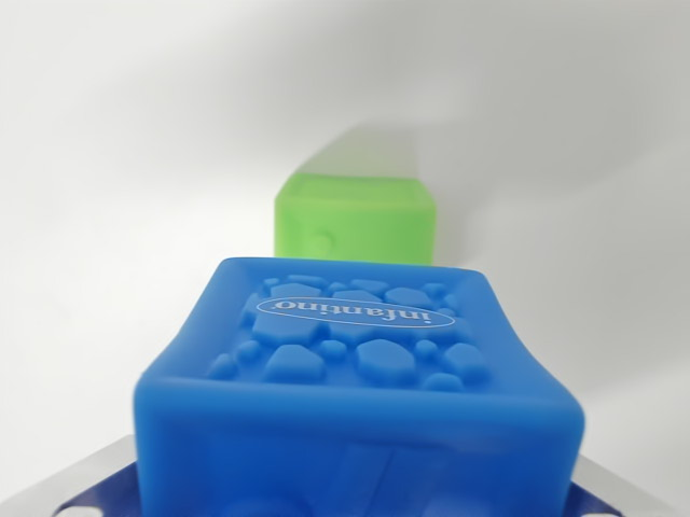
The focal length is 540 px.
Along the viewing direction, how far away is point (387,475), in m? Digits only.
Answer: 0.073
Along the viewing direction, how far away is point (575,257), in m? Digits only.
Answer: 0.235
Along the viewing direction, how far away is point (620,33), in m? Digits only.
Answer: 0.209
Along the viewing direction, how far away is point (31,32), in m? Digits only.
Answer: 0.209
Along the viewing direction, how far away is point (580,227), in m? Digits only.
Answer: 0.231
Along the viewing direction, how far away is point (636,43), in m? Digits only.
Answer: 0.210
